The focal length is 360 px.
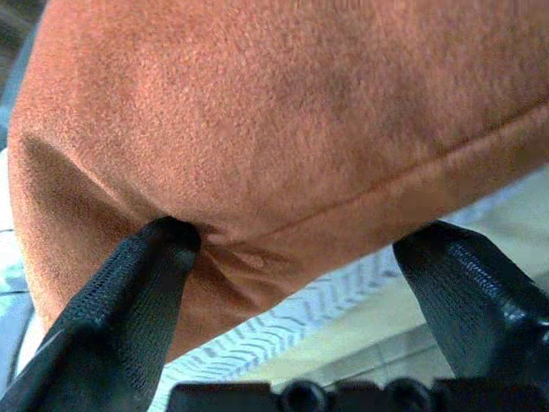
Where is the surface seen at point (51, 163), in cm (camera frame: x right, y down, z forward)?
(-5.7, -1.1, 9.1)

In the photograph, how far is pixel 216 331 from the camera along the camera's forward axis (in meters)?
0.126

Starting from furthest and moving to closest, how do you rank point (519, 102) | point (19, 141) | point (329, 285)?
point (329, 285)
point (19, 141)
point (519, 102)

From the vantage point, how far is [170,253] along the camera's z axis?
0.257 ft

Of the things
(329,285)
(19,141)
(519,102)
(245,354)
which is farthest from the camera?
(245,354)

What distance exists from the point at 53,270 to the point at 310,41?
0.100 metres

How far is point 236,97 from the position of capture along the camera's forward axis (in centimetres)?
6.8

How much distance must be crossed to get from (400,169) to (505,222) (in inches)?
8.62

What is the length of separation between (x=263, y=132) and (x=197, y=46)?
0.020 meters

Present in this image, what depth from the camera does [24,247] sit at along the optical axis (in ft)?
0.355

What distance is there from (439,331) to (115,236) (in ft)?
0.292

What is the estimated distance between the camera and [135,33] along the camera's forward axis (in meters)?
0.070

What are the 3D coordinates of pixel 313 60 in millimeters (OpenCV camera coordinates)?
(7, -26, 63)

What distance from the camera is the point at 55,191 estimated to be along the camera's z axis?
9.5cm

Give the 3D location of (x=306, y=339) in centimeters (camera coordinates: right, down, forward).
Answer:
(3.1, 13.0, 35.0)

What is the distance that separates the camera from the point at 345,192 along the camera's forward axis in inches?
2.93

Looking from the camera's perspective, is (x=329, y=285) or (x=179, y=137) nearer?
(x=179, y=137)

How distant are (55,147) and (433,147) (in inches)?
3.36

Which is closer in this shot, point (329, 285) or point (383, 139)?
point (383, 139)

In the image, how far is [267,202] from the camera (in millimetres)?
79

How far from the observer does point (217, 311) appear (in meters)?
0.119

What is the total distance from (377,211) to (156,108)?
0.051 m

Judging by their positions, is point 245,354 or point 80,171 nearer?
point 80,171
